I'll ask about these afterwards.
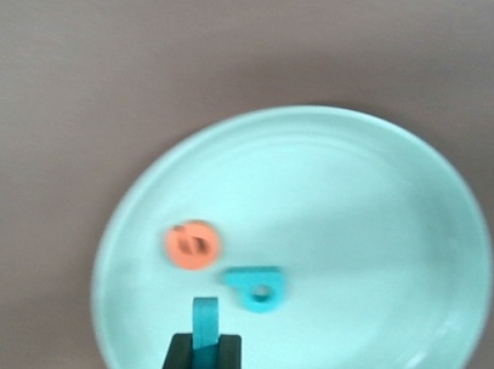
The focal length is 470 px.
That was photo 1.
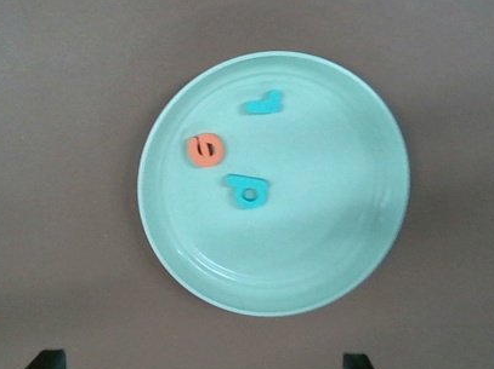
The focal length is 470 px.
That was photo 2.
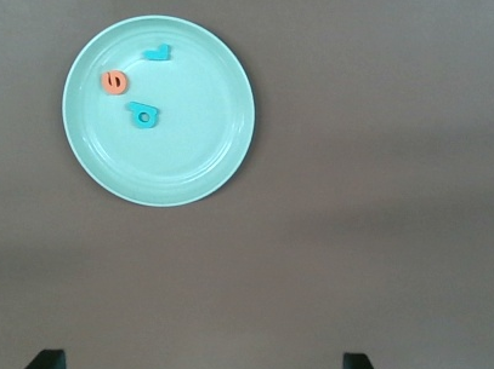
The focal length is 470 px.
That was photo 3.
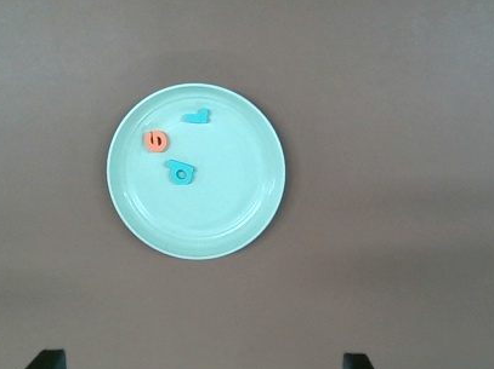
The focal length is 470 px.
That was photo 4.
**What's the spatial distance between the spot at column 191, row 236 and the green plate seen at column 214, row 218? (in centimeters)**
Around 3.5 centimeters

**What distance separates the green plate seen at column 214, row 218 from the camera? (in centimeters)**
Around 55.3 centimeters

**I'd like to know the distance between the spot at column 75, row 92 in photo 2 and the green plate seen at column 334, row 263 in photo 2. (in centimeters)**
Around 23.7 centimeters

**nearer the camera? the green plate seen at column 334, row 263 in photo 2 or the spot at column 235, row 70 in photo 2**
The spot at column 235, row 70 in photo 2

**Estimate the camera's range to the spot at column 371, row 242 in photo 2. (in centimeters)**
Around 36.6 centimeters

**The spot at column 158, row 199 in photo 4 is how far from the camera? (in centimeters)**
Around 54.7 centimeters

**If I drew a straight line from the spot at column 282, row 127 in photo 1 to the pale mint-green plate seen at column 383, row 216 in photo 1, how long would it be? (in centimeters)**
Around 7.4 centimeters

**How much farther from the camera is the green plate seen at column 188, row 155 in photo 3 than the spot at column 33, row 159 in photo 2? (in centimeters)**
17.6 centimeters

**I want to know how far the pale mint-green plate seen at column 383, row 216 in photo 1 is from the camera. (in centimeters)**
Around 24.4 centimeters

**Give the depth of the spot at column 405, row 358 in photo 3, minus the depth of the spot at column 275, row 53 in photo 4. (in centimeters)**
8.8 centimeters

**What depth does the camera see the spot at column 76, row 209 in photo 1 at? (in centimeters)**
Around 23.7 centimeters

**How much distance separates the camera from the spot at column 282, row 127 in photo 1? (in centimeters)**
Around 21.9 centimeters

